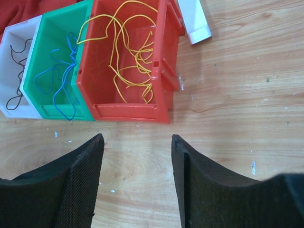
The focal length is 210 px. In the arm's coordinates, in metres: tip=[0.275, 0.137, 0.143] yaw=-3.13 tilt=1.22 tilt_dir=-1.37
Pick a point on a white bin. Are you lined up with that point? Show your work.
White bin: pixel (18, 113)
Where the gripper would land if it went straight down: (189, 156)
Gap right in the picture ≈ -0.317 m
Gap up in the picture ≈ 0.091 m
Picture right, in the arm's axes = (cos(yaw), sin(yaw)) = (cos(-3.13), sin(-3.13)) = (-1.000, -0.012)
Picture up, in the arm's axes = (-sin(yaw), cos(yaw)) = (0.012, -1.000)
Move = gap right * picture right + gap up * picture up = -0.317 * (-1.000, -0.012) + 0.091 * (0.012, -1.000) = (0.318, -0.087) m
Target = tip + move = (0.275, 0.137) + (0.318, -0.087) = (0.593, 0.050) m
Distance to move = sqrt(0.318^2 + (-0.087)^2) = 0.330 m
Lined up (within 0.02 m)? 0.330 >= 0.02, so no
